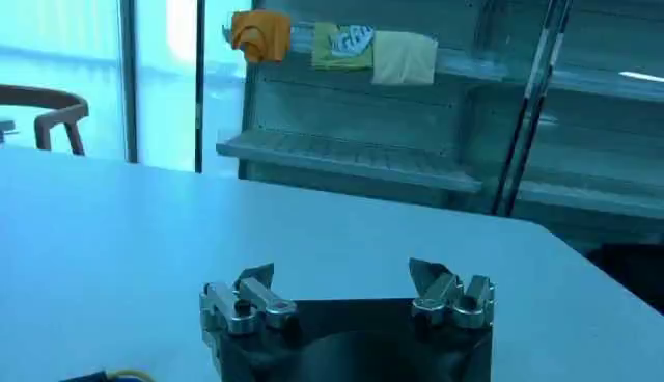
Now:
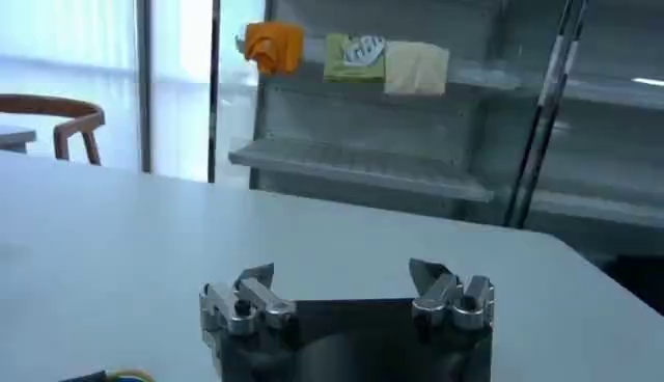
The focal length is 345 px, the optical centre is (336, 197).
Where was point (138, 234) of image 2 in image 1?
[31, 356]
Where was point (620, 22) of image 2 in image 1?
out of view
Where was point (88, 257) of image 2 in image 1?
out of view
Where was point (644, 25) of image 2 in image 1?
out of view
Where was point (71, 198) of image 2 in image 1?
out of view
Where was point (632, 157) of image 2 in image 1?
out of view
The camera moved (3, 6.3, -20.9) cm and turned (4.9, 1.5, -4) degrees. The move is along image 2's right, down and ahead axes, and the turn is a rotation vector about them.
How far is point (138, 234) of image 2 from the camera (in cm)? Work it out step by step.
Same point in image 1: (31, 356)
Lens distortion: small
With the camera's turn undone = (31, 356) rotated by (-4.9, -1.5, 4) degrees = (-11, 374)
Parallax in x = -11 - 138 = -149 px
Pixels from centre = -11 - 336 = -347 px
Depth = (focal length * move right - pixels from centre * move ahead) / parallax = (345 * 3 - (-347) * (-20.9)) / (-149) = (1035 - 7252.3) / (-149) = -6217.3 / (-149) = 41.7 cm
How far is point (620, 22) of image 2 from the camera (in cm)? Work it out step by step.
Same point in image 1: out of view, so can't triangulate
Estimated depth: about 129.2 cm
